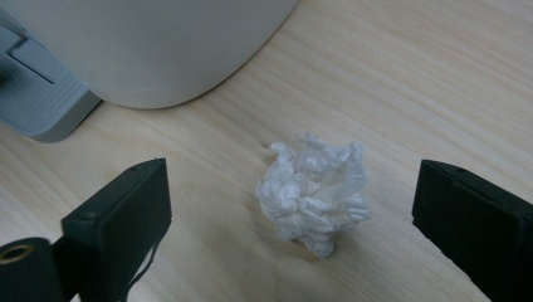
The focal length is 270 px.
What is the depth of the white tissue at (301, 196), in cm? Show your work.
Actual size ~ 4.0 cm
Endpoints: (260, 200), (358, 191)
Size in pixels = sqrt((358 - 260)**2 + (200 - 191)**2) = 98 px
Distance from the camera = focal length * actual size / size in pixels = 270 * 4.0 / 98 = 11.0 cm
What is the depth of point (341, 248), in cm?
12.1
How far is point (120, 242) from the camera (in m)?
0.062
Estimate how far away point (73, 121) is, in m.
0.133
